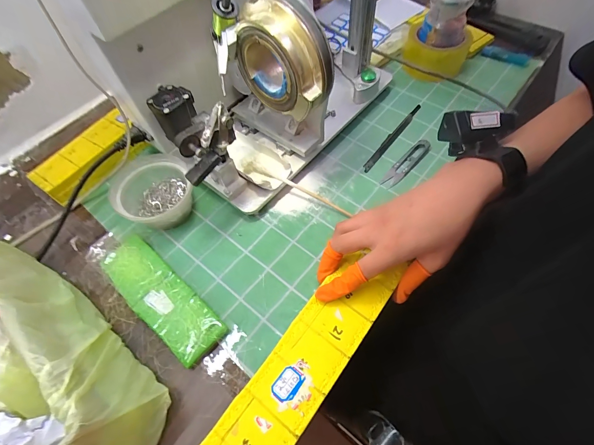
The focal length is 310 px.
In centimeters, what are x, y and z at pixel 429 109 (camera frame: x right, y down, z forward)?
(21.2, -17.9, 48.8)

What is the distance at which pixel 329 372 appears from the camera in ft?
0.939

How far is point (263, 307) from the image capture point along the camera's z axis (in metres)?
0.347

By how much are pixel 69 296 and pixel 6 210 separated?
23.9cm

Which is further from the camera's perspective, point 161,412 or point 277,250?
point 277,250

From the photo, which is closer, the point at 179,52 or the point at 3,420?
the point at 3,420

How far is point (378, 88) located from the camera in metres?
0.472

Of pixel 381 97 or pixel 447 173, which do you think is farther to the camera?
pixel 381 97

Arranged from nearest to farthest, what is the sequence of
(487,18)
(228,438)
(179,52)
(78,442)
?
(78,442) → (228,438) → (179,52) → (487,18)

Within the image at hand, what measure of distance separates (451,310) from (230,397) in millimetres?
252

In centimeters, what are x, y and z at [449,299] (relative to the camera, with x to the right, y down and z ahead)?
(17.2, 8.8, 33.9)

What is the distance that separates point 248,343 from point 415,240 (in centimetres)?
20.4

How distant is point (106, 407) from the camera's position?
241 millimetres

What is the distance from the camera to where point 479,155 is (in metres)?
0.305

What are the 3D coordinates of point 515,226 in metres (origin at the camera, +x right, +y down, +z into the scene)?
(0.203, 0.004, 0.280)

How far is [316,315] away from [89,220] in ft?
1.123

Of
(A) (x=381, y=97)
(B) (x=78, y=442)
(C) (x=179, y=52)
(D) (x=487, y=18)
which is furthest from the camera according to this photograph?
(D) (x=487, y=18)

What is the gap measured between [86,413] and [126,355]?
0.282 feet

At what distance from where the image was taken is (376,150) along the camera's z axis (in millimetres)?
450

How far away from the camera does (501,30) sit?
0.556 metres

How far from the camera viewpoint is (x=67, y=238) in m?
0.416

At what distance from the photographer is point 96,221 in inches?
16.92

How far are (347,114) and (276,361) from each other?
364 millimetres
